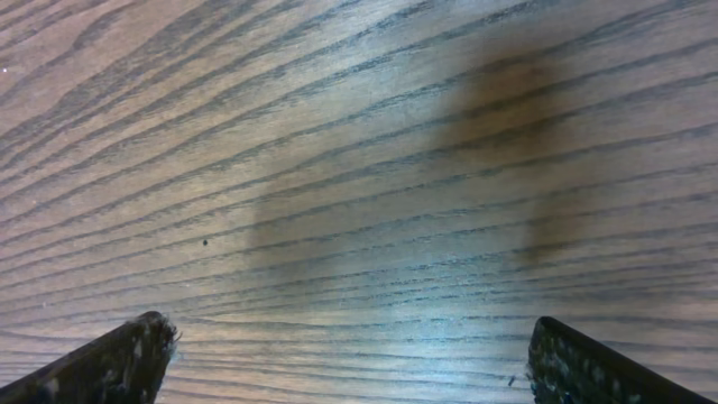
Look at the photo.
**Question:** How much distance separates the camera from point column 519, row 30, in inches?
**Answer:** 3.7

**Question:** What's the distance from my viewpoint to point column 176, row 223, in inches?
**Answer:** 5.7

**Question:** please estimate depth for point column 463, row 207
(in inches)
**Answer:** 4.5

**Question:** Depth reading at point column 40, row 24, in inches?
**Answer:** 5.0

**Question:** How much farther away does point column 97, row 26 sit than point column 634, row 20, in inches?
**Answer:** 1.4

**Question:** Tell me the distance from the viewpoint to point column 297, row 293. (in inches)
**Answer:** 5.6

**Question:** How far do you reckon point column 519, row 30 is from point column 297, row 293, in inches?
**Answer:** 4.5

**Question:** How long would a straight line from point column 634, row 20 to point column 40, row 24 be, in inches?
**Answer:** 7.2

